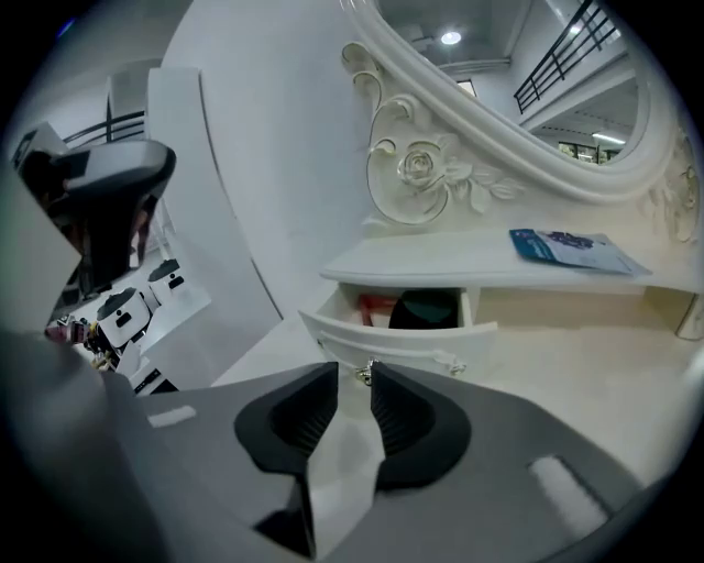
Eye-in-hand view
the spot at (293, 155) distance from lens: 13.1 inches
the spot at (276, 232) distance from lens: 20.1 inches
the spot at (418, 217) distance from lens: 8.8 inches
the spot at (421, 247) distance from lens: 7.6 inches
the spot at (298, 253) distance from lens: 19.7 inches
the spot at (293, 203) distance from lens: 16.2 inches
